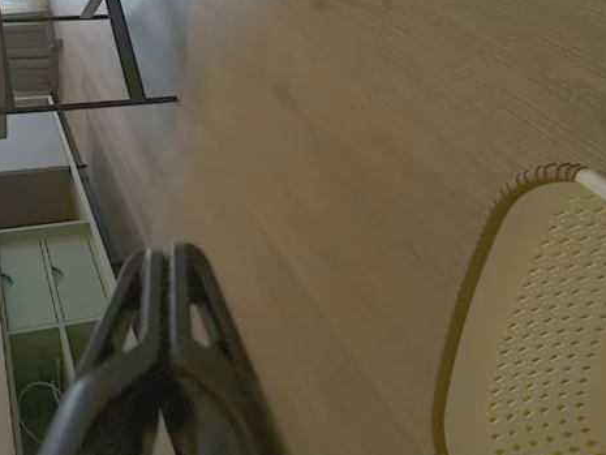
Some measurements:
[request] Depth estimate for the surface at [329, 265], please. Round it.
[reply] 1.12 meters
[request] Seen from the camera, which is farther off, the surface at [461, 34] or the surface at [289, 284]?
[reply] the surface at [289, 284]
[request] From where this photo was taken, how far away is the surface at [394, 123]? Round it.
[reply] 0.91 meters
